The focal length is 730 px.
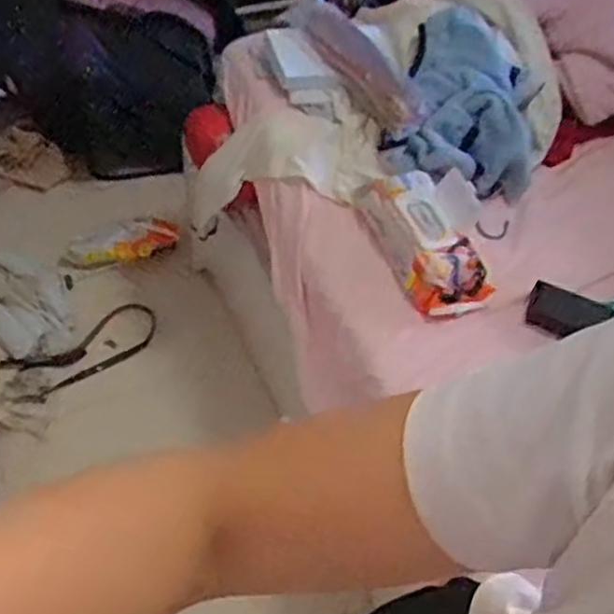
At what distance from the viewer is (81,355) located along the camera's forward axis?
1676mm

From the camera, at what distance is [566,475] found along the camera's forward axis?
22.7 cm

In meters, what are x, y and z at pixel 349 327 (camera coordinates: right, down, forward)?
(0.062, 0.031, 1.069)

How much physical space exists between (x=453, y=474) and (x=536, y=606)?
49mm

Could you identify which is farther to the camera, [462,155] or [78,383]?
[78,383]

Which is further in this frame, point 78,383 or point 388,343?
point 78,383

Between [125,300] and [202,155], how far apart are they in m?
0.474

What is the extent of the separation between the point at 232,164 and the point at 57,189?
0.877 m

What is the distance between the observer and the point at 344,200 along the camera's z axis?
3.864ft

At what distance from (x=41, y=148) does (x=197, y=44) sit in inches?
21.73

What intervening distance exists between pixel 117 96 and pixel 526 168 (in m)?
1.117

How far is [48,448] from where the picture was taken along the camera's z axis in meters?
1.504

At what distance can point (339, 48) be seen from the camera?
1.285 m

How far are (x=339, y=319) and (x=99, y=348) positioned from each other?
81.1cm

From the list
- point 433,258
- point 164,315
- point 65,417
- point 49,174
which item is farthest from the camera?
point 49,174

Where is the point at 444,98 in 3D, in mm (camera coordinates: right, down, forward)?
(236, -357, 1253)

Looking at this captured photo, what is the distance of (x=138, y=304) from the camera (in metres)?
1.744

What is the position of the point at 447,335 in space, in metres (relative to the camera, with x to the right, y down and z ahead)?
(0.205, 0.042, 1.069)

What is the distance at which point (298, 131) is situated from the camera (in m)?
1.219

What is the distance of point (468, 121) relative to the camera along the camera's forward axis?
1248 mm

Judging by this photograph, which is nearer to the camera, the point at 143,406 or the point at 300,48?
the point at 300,48

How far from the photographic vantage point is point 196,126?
1.407 meters

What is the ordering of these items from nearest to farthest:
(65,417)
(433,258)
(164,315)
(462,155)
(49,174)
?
(433,258) → (462,155) → (65,417) → (164,315) → (49,174)
